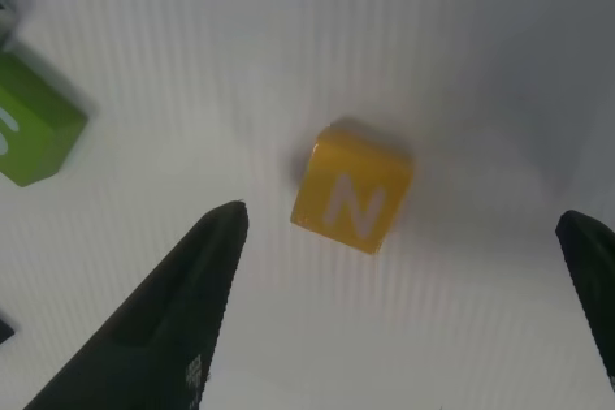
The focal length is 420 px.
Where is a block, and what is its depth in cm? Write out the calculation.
Location: (359, 175)
Edges: (332, 239), (371, 142)
Span in pixels = √((371 − 332)² + (239 − 142)²) = 105 px
Actual span ≈ 3.2 cm
Depth = focal length × actual span ÷ span in pixels = 420 × 3.2 ÷ 105 = 12.8 cm
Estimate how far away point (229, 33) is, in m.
0.123
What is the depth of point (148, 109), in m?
0.137
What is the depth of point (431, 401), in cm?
17.9
